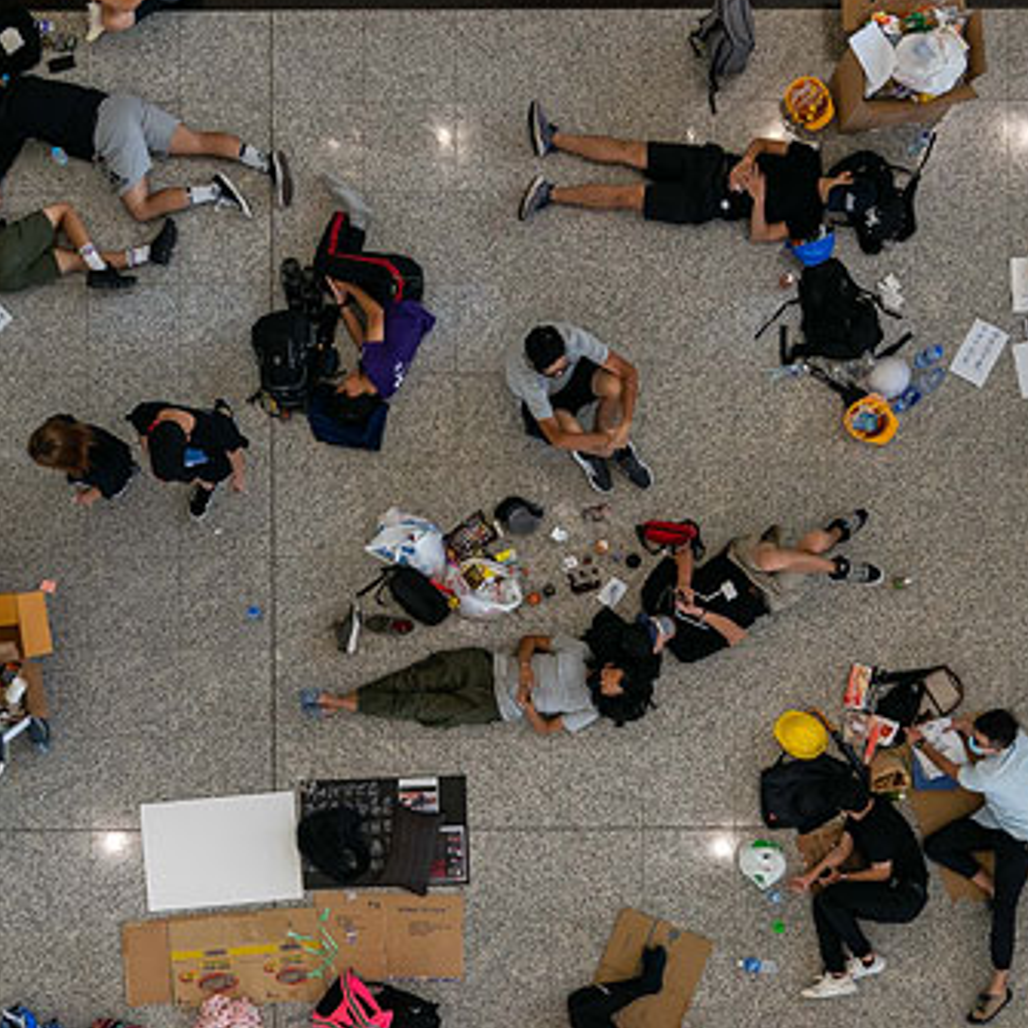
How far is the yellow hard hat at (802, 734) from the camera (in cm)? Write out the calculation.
Edges: (772, 734), (833, 734)
Physical span: about 26.6 cm
Apparent span = 833 - 772 = 61 px
Focal length: about 1320 px
Depth = focal length * physical span / apparent span = 1320 * 26.6 / 61 = 575.6 cm
